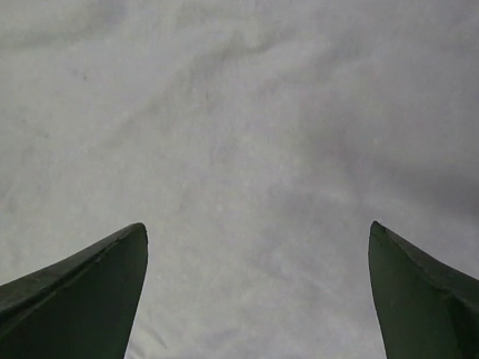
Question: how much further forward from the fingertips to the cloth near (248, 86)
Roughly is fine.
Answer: 9cm ahead.

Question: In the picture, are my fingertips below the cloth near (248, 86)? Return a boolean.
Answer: True.

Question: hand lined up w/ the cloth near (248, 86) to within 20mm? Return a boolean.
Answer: true

